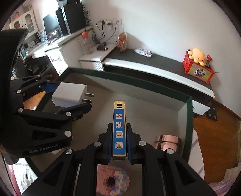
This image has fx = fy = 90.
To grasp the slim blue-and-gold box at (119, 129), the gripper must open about 1.4 centimeters.
